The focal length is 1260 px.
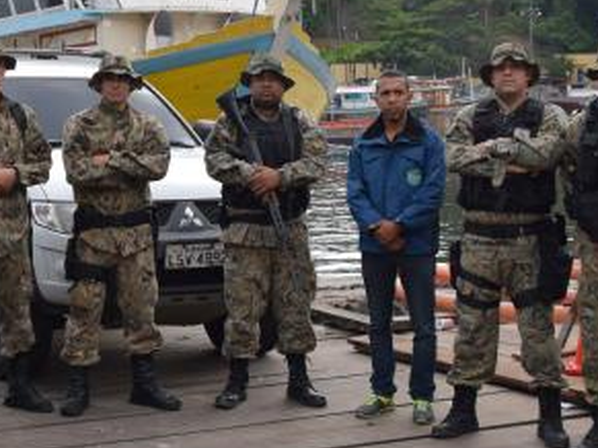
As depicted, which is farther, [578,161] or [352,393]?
[352,393]

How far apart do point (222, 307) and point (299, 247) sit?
2.43ft

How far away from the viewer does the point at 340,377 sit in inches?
291

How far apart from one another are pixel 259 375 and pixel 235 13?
1481 centimetres

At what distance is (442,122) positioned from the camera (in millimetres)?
51459

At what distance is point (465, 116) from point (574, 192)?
2.11ft

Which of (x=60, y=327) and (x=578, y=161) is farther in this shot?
(x=60, y=327)

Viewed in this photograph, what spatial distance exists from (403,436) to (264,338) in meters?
1.72

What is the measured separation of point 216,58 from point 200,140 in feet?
35.7

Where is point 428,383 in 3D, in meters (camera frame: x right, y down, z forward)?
(0.64, 0.79, 6.40)

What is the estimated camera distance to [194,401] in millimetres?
6773

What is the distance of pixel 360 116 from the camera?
5675 centimetres

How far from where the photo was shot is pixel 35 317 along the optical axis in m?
6.91

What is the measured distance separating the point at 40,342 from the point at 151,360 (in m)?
0.82

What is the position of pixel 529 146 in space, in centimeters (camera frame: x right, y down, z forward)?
(102, -35, 576)

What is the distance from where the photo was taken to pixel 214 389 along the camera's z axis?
707cm

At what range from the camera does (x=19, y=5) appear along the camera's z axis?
20999 mm

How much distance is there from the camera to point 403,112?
631 centimetres

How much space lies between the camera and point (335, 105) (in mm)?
60172

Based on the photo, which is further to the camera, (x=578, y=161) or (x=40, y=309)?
(x=40, y=309)

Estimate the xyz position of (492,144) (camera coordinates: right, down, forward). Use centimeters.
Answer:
(86, -36, 576)
